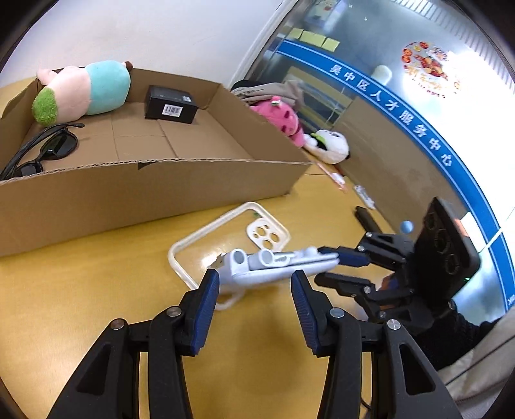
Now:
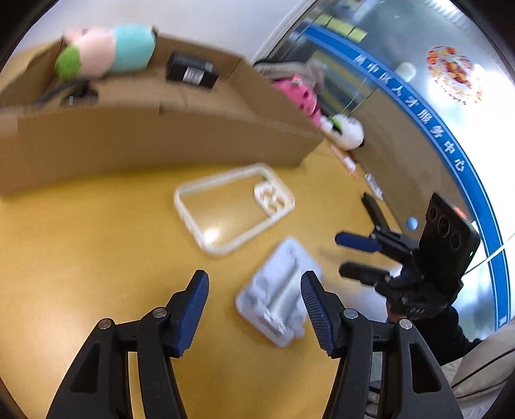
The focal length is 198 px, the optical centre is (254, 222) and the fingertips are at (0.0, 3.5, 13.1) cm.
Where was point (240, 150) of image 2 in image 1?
[227, 190]
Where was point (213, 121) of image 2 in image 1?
[196, 167]
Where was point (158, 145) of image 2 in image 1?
[142, 200]
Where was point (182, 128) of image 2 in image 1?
[165, 179]
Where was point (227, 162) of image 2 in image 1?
[215, 205]
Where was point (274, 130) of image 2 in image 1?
[260, 164]
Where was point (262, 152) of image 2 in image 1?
[251, 188]
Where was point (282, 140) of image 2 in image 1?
[270, 173]
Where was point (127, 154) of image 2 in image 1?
[112, 212]
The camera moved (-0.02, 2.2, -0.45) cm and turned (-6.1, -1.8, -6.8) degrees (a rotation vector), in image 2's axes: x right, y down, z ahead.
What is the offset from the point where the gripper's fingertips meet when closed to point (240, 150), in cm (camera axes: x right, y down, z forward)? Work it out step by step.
Match in image 1: (227, 190)
Lens distortion: too large to triangulate
Depth by eye ≈ 22.1 cm
Right of the camera ≈ -1.7 cm
Down from the camera ≈ -8.4 cm
From the fingertips = (right, down, depth) - fingertips = (-1.7, -8.4, 22.1) - (0.0, 3.5, 13.1) = (-1.7, -11.9, 9.0) cm
Is that point where the fingertips would close? no
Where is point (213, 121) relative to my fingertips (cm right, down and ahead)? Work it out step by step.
Match in image 1: (196, 167)
Lens distortion: too large to triangulate
Depth by eye ≈ 15.4 cm
Right of the camera ≈ -3.6 cm
Down from the camera ≈ -8.7 cm
From the fingertips = (right, down, depth) - fingertips = (-3.6, -8.7, 15.4) - (0.0, 3.5, 13.1) = (-3.6, -12.2, 2.3) cm
Is that point where the fingertips would close? no
